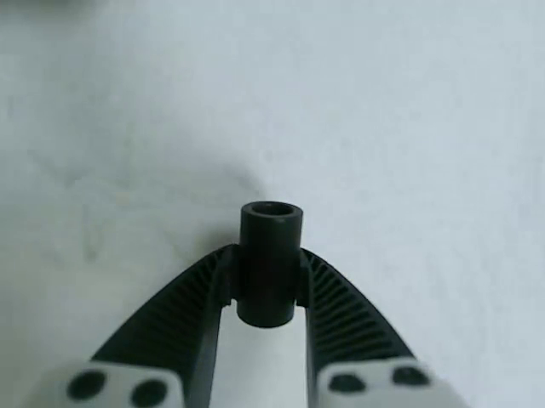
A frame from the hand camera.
The distance from the camera to the upright black sleeve seen at [270, 246] is 11.9 cm.
In the comparison between point [396, 264] and point [361, 365], the closer to the camera is point [361, 365].
In camera coordinates, point [379, 239] has a depth of 14.5 cm.
Point [140, 77] is at a depth of 14.2 cm.
Point [396, 264] lies at a distance from point [140, 77] of about 11.9 cm.
